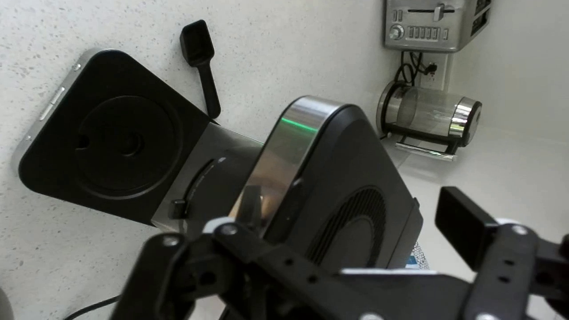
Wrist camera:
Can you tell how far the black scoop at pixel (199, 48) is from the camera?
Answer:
0.435 m
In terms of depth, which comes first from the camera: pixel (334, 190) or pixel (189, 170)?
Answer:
pixel (334, 190)
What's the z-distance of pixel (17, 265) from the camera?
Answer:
0.357 m
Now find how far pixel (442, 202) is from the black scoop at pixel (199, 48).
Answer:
0.377 m
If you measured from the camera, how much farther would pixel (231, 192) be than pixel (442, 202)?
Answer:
0.056 m
